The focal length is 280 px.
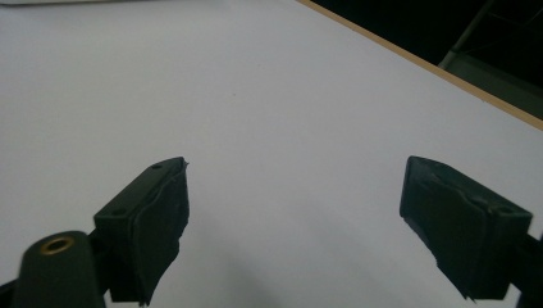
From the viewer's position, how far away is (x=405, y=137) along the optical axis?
25.1 centimetres

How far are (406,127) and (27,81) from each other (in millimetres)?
309

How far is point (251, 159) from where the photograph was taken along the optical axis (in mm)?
191

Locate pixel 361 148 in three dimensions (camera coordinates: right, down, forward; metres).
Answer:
(0.074, -0.004, 0.227)

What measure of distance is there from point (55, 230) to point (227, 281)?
0.085m

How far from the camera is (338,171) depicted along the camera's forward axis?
0.202 m

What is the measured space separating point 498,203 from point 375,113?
21.5 centimetres

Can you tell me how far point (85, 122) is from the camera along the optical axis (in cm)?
18.1

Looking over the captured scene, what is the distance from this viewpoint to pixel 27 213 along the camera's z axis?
13.4 cm

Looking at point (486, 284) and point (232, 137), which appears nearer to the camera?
point (486, 284)

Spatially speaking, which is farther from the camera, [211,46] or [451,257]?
[211,46]

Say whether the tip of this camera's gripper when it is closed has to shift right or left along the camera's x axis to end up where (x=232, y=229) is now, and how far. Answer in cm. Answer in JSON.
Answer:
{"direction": "left", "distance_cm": 3.0}

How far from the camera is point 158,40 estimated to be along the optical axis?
10.74 inches

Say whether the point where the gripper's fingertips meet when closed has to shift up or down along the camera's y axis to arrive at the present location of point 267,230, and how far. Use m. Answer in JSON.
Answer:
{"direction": "down", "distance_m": 0.036}

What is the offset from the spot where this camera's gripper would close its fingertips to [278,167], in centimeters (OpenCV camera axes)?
(-0.4, 0.3, 7.9)

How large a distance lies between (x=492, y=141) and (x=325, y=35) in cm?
23.5

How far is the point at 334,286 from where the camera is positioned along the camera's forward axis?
14.3 centimetres

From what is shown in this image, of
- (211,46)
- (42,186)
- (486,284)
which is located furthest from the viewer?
(211,46)

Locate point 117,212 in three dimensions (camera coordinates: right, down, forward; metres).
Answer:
(-0.035, 0.013, 0.062)

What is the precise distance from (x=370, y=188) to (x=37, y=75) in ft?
0.836

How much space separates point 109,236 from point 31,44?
0.827 ft

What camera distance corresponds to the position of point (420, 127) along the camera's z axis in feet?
0.881

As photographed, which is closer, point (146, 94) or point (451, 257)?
point (451, 257)

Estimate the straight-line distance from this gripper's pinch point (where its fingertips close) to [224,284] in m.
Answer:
0.066

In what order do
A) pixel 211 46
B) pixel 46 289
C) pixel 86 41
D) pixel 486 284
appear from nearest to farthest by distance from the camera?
pixel 46 289
pixel 486 284
pixel 86 41
pixel 211 46

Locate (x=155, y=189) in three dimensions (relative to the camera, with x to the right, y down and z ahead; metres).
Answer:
(-0.031, 0.009, 0.074)

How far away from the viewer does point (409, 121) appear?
0.895ft
